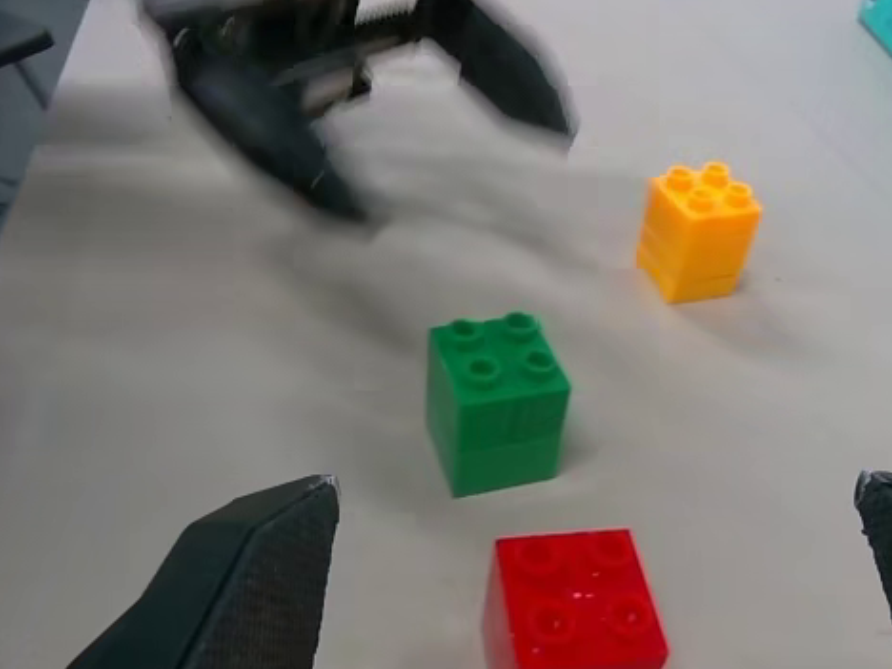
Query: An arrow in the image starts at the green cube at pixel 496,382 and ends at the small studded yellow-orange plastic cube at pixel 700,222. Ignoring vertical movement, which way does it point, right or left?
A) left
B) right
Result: B
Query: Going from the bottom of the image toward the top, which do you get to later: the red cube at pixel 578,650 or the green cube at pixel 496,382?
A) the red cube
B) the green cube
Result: B
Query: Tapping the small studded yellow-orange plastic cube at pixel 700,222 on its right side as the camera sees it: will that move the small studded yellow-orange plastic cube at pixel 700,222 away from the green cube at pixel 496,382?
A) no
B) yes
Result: A
